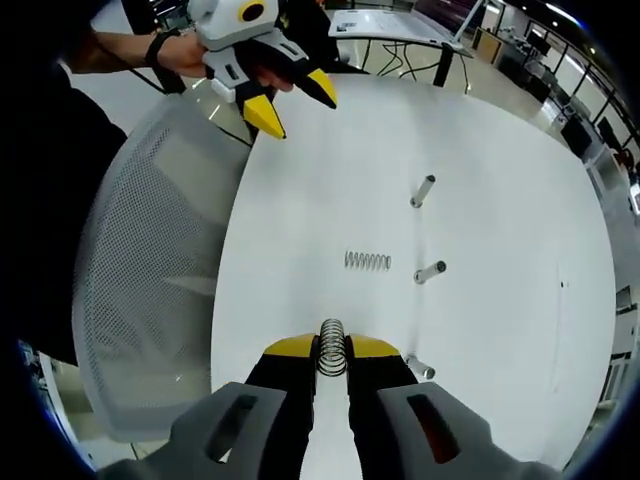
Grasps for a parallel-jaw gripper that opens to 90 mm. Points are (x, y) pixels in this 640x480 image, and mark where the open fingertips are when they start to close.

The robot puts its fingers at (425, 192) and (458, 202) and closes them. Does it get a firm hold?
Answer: No

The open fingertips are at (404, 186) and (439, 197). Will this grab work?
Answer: Yes

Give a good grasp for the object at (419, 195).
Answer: [[408, 187], [435, 196]]

